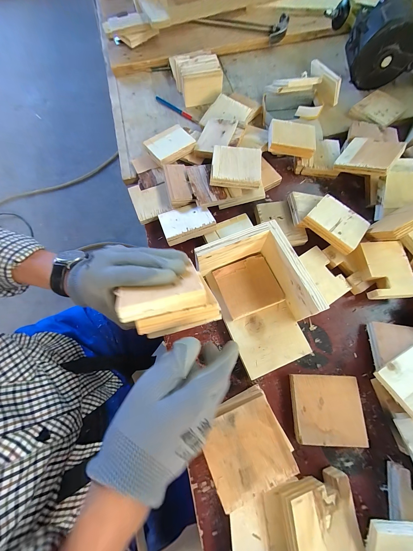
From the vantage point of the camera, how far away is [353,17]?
1.569ft

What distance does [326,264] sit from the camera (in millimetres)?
372

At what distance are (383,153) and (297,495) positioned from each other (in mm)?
536

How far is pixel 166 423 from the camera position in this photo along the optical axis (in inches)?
7.15

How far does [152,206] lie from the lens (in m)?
0.42

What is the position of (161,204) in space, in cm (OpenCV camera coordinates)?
(-8.8, -14.0, 42.4)

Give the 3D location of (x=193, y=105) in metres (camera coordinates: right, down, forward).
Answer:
(-0.033, -0.421, 0.533)

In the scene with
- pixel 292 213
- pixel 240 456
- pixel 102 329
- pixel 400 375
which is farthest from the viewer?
pixel 102 329

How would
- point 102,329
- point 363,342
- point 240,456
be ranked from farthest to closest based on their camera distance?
point 102,329 > point 363,342 > point 240,456

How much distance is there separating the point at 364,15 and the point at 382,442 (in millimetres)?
813

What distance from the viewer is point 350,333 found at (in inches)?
13.69

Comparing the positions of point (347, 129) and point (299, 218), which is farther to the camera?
point (347, 129)

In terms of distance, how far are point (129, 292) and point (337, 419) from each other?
1.060 feet

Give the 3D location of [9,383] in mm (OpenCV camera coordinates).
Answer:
(-219, 121, 241)

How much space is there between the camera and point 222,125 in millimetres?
453

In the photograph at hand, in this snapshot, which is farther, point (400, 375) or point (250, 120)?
point (250, 120)

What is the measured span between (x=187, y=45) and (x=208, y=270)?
0.66 m

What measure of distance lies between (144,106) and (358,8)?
521 millimetres

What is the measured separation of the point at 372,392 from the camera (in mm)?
318

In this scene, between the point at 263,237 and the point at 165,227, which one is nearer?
the point at 263,237

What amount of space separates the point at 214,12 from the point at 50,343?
89.5 centimetres

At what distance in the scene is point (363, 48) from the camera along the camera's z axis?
46.5 cm

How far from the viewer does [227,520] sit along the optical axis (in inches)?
10.90
